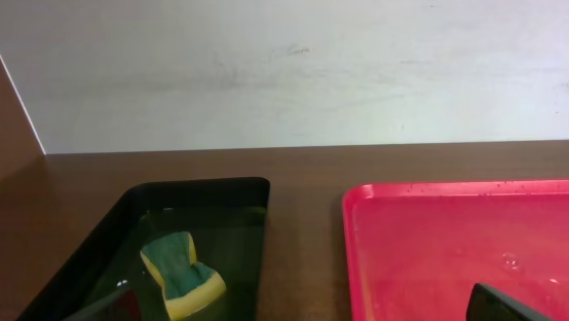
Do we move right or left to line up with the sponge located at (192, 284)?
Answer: left
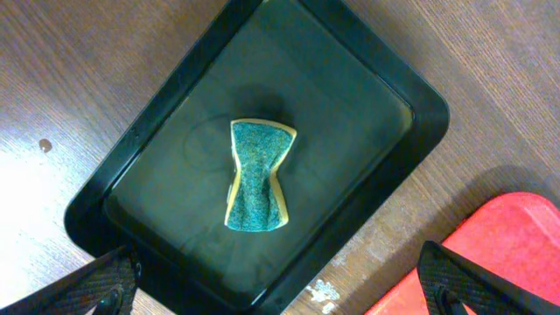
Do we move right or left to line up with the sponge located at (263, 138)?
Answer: left
